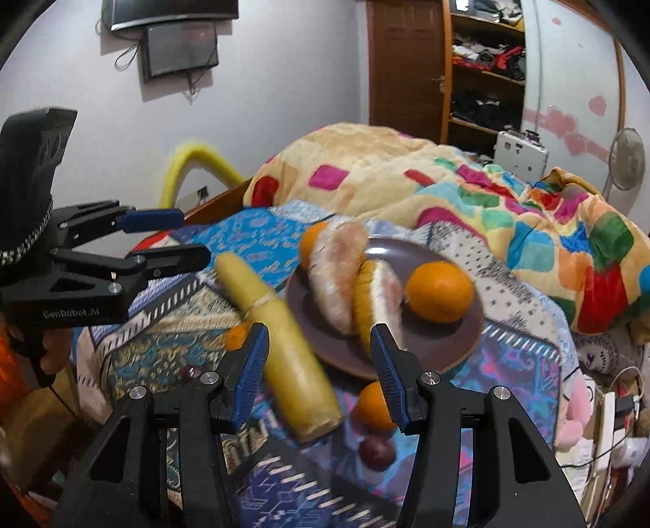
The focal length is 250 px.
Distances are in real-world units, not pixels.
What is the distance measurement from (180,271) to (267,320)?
7.1 cm

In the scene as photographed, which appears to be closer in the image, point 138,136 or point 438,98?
point 138,136

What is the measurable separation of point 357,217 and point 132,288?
1.513ft

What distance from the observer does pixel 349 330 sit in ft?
0.653

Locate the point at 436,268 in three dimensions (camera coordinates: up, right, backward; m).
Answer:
(0.001, 0.105, -0.204)

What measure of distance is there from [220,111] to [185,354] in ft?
4.565

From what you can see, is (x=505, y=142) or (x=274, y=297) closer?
(x=274, y=297)

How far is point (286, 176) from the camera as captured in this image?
2.239 ft

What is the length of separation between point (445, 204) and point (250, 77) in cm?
143.2

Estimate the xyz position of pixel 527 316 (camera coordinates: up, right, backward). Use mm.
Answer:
(-52, 233, -202)

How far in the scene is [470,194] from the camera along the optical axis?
0.558m

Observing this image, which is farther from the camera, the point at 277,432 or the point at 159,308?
the point at 159,308

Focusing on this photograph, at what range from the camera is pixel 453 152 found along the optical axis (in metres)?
0.788

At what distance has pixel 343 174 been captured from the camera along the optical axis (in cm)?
58.3

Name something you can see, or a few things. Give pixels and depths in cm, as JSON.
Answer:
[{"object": "brown plate", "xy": [463, 345], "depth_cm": 17.7}, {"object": "dark round fruit", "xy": [376, 451], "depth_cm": 12.5}, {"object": "long yellow roll", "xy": [293, 357], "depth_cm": 15.6}]

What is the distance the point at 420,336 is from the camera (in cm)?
20.4

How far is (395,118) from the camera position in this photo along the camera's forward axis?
2203 mm

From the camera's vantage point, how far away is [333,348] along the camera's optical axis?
192 mm
